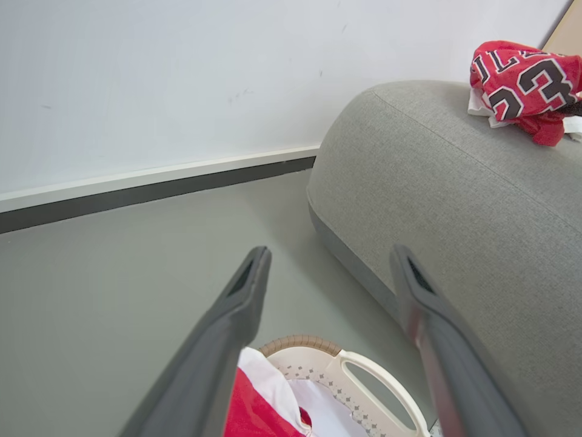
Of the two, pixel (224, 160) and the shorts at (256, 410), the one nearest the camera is the shorts at (256, 410).
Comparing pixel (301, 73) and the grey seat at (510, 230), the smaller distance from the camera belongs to the grey seat at (510, 230).
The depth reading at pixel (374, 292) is 485 mm.
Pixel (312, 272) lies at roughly 569 mm from the camera.
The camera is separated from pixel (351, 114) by 445 mm.
